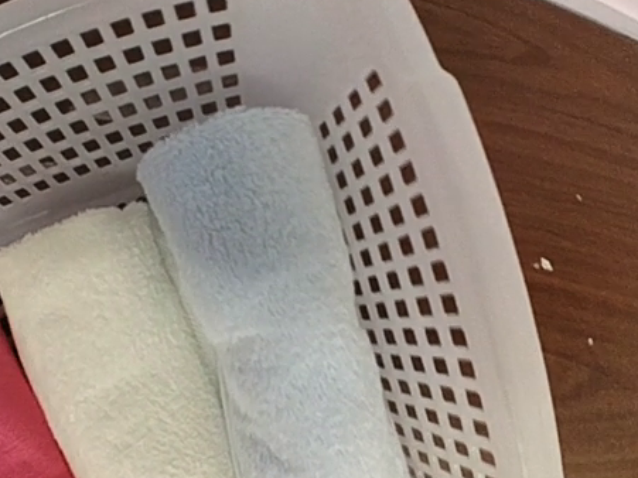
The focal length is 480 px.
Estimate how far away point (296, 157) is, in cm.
15.4
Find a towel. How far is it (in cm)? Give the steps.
Location: (241, 198)
Opposite edges: (219, 371), (359, 327)
Apparent size = √((359 − 219)² + (371 − 327)²) = 147 px
Real size ≈ 4.9 cm
Distance from the camera = focal length × real size / apparent size = 480 × 4.9 / 147 = 16.0 cm
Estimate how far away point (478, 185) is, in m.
0.123
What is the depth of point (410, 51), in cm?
12.2
